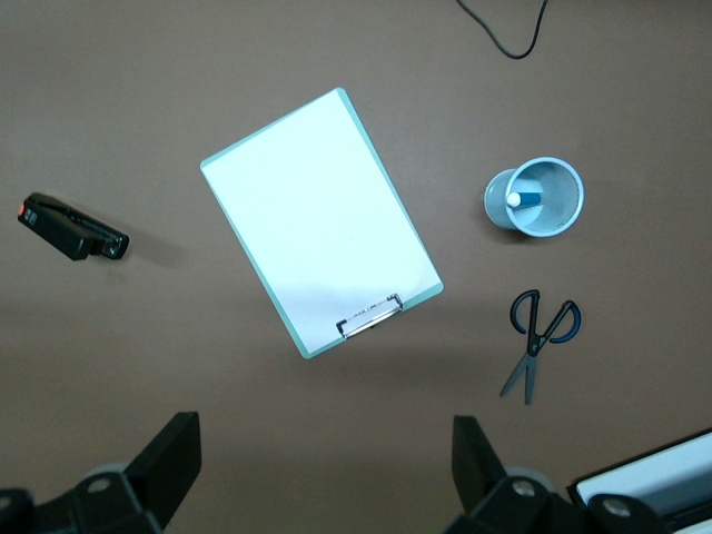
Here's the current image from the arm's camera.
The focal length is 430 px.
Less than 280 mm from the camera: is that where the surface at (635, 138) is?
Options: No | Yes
No
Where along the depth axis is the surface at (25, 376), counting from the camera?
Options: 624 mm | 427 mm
624 mm
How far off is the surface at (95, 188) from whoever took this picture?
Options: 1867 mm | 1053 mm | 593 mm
593 mm
